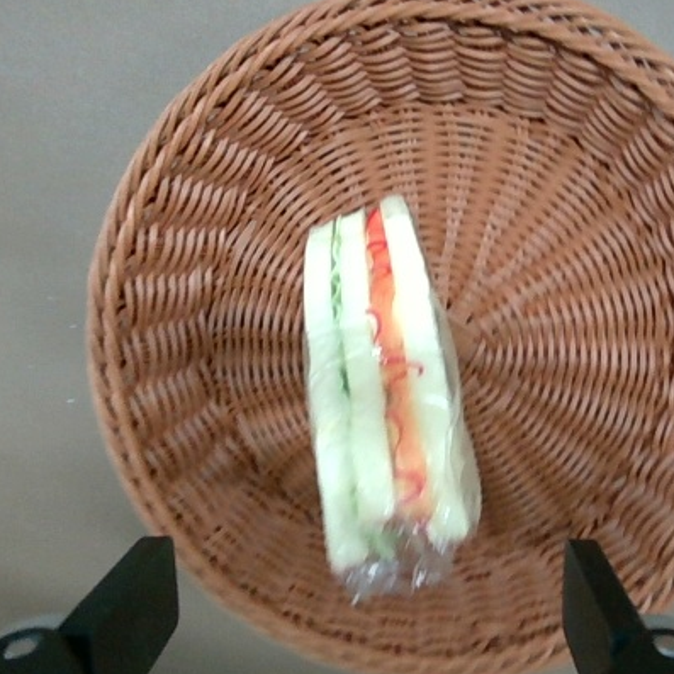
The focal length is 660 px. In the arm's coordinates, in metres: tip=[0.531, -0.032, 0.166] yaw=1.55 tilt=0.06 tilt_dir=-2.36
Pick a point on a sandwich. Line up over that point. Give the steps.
Sandwich: pixel (387, 406)
Where the gripper would land: (390, 485)
Gap right in the image ≈ -0.002 m
Gap up in the image ≈ 0.021 m
Image right, in the arm's axes = (cos(yaw), sin(yaw)) = (cos(1.55), sin(1.55)) = (0.021, 1.000)
Image up, in the arm's axes = (-sin(yaw), cos(yaw)) = (-1.000, 0.021)
Move = gap right · image right + gap up · image up = -0.002 · (0.021, 1.000) + 0.021 · (-1.000, 0.021) = (-0.021, -0.002) m
Goal = tip + move = (0.531, -0.032) + (-0.021, -0.002) = (0.510, -0.034) m
Length of the move = √((-0.021)² + (-0.002)²) = 0.021 m
Lined up before moving (within 0.02 m)? 0.021 ≥ 0.02, so no
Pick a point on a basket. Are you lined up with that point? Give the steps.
Basket: pixel (640, 348)
Where the gripper would land: (390, 485)
Gap right in the image ≈ 0.107 m
Gap up in the image ≈ 0.028 m
Image right, in the arm's axes = (cos(yaw), sin(yaw)) = (cos(1.55), sin(1.55)) = (0.021, 1.000)
Image up, in the arm's axes = (-sin(yaw), cos(yaw)) = (-1.000, 0.021)
Move = gap right · image right + gap up · image up = 0.107 · (0.021, 1.000) + 0.028 · (-1.000, 0.021) = (-0.026, 0.108) m
Goal = tip + move = (0.531, -0.032) + (-0.026, 0.108) = (0.505, 0.076) m
Length of the move = √((-0.026)² + 0.108²) = 0.111 m
Lined up (within 0.02 m)? 0.111 ≥ 0.02, so no
